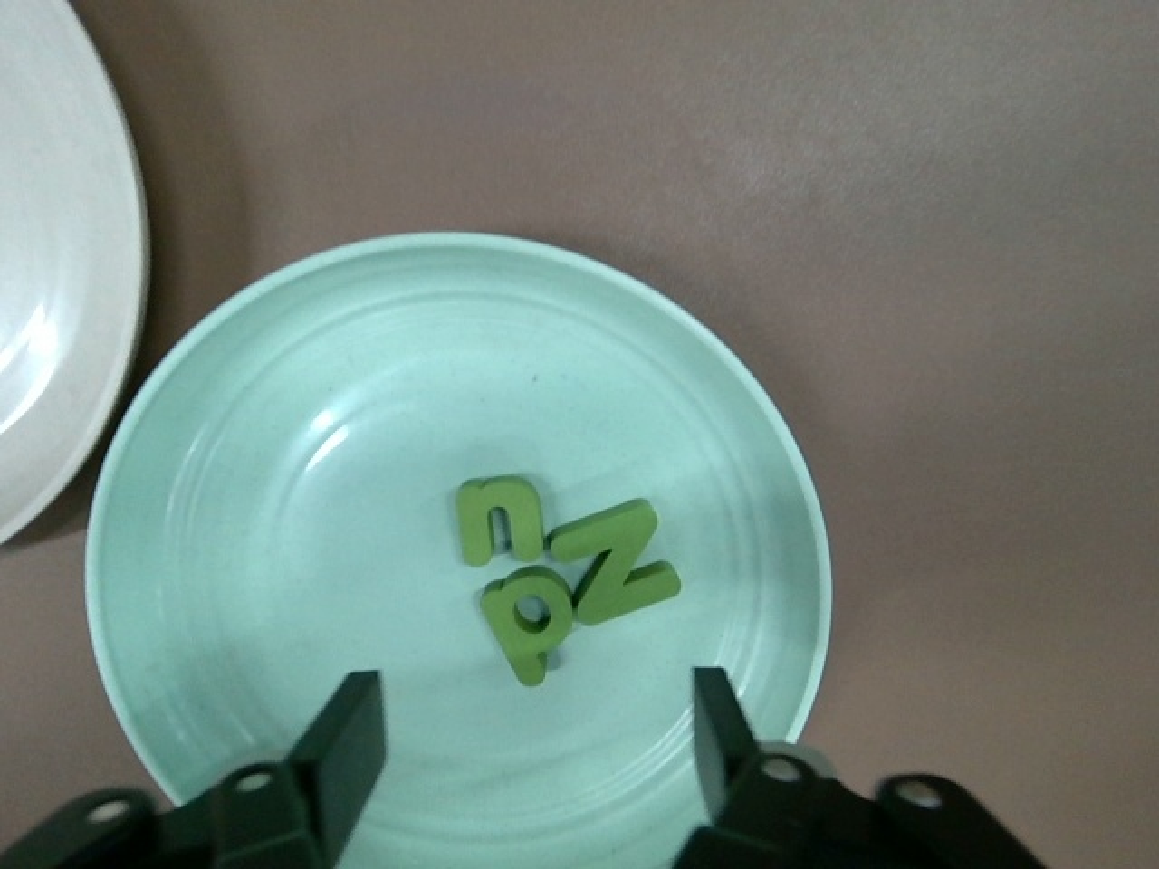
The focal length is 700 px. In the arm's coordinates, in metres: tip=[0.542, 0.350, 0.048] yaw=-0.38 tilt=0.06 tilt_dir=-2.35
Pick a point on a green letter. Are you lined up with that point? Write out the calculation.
Green letter: pixel (613, 589)
Spot straight below the gripper: (547, 621)
Offset right in the image ≈ 0.019 m
Offset up in the image ≈ 0.009 m
Image right, in the arm's axes = (cos(yaw), sin(yaw)) = (cos(-0.38), sin(-0.38)) = (0.929, -0.371)
Image up, in the arm's axes = (-sin(yaw), cos(yaw)) = (0.371, 0.929)
Move = offset right · image right + offset up · image up = 0.019 · (0.929, -0.371) + 0.009 · (0.371, 0.929) = (0.021, 0.001) m
New position = tip + move = (0.542, 0.350) + (0.021, 0.001) = (0.563, 0.351) m
Length of the move = √(0.021² + 0.001²) = 0.021 m
Lined up (within 0.02 m)? 0.021 ≥ 0.02, so no
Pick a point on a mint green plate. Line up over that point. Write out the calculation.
Mint green plate: pixel (276, 533)
Spot straight below the gripper: (547, 621)
Offset right in the image ≈ -0.080 m
Offset up in the image ≈ 0.025 m
Image right, in the arm's axes = (cos(yaw), sin(yaw)) = (cos(-0.38), sin(-0.38)) = (0.929, -0.371)
Image up, in the arm's axes = (-sin(yaw), cos(yaw)) = (0.371, 0.929)
Move = offset right · image right + offset up · image up = -0.080 · (0.929, -0.371) + 0.025 · (0.371, 0.929) = (-0.065, 0.053) m
New position = tip + move = (0.542, 0.350) + (-0.065, 0.053) = (0.477, 0.403) m
Length of the move = √((-0.065)² + 0.053²) = 0.084 m
Lined up already (within 0.02 m)? 0.084 ≥ 0.02, so no
